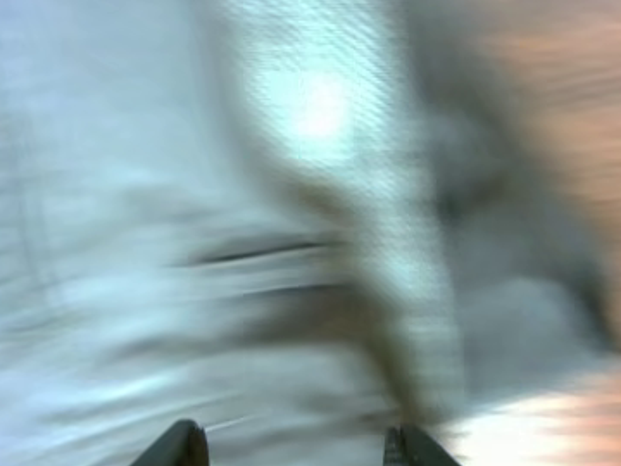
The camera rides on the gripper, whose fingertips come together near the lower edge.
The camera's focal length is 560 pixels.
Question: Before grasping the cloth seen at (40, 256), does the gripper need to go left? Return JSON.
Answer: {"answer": true}

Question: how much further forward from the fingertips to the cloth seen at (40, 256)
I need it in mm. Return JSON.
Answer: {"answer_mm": 121}

